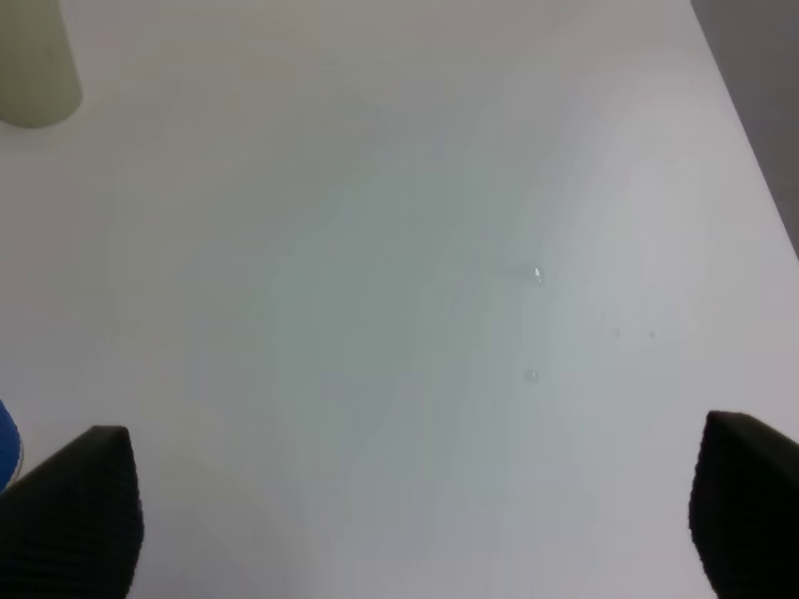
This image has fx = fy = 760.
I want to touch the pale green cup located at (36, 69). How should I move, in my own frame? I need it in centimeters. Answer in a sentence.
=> I'd say 20.0 cm left, 2.7 cm up and 36.2 cm forward.
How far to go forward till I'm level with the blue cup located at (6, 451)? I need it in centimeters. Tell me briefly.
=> Around 18.1 cm forward.
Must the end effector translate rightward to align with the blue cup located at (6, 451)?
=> No
